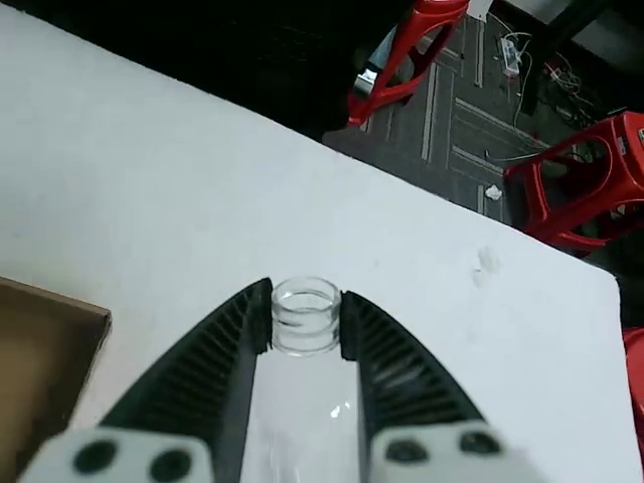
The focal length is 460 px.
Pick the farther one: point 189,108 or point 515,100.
point 515,100
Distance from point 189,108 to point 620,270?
73.1 in
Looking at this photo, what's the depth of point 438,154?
67.1 in
